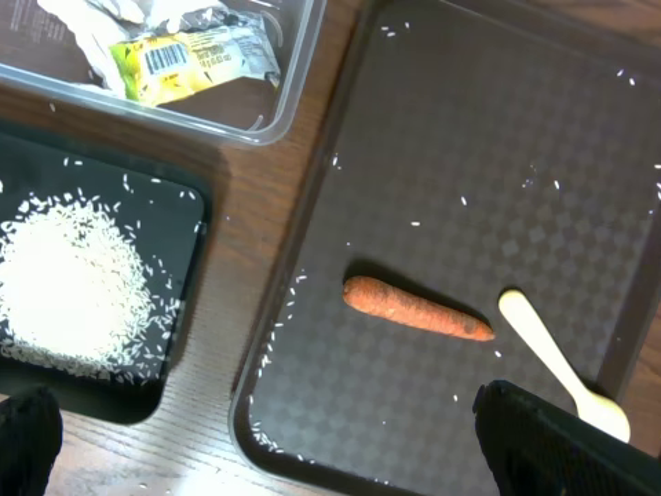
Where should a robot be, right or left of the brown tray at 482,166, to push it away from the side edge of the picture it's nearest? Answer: right
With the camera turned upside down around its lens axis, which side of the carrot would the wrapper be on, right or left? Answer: right
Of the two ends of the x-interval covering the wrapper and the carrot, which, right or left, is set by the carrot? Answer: right
